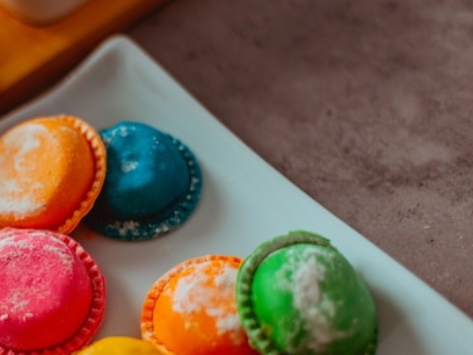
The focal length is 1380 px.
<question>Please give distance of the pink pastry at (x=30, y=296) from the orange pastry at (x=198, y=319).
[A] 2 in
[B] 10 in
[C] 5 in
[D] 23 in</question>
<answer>[A] 2 in</answer>
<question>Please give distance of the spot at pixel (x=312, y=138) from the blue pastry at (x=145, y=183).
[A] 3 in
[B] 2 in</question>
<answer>[A] 3 in</answer>
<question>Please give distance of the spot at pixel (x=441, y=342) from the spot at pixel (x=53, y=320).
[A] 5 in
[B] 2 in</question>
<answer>[A] 5 in</answer>
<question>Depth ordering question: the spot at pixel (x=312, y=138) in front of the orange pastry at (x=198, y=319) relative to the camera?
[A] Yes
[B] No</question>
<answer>[B] No</answer>
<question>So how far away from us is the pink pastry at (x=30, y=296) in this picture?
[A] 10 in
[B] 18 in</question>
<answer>[B] 18 in</answer>
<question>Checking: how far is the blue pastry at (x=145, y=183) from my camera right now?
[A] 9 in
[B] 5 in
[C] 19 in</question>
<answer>[C] 19 in</answer>
